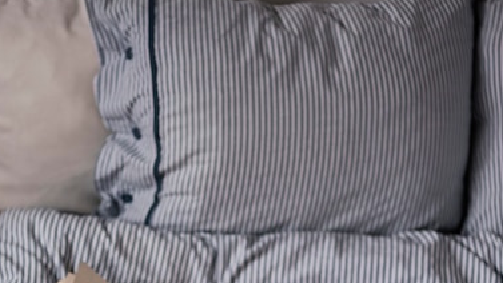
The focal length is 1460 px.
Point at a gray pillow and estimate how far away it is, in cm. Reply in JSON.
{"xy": [283, 107], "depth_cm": 208.0}
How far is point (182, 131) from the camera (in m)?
2.084
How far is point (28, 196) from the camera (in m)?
2.280
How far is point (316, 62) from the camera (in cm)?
210.0
